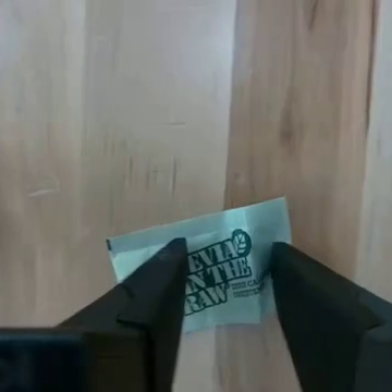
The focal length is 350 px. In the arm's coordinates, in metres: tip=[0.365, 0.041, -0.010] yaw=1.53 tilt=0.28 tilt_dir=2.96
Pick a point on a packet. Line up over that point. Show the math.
Packet: pixel (206, 271)
Going straight down, the gripper lands at: (232, 260)
Offset right in the image ≈ -0.008 m
Offset up in the image ≈ -0.003 m
Image right, in the arm's axes = (cos(yaw), sin(yaw)) = (cos(1.53), sin(1.53)) = (0.041, 0.999)
Image up, in the arm's axes = (-sin(yaw), cos(yaw)) = (-0.999, 0.041)
Move = offset right × image right + offset up × image up = -0.008 × (0.041, 0.999) + (-0.003) × (-0.999, 0.041) = (0.003, -0.008) m
New position = tip + move = (0.365, 0.041) + (0.003, -0.008) = (0.368, 0.033) m
Distance to move = √(0.003² + (-0.008)²) = 0.009 m
Lined up before the move (within 0.02 m)? 0.009 < 0.02, so yes
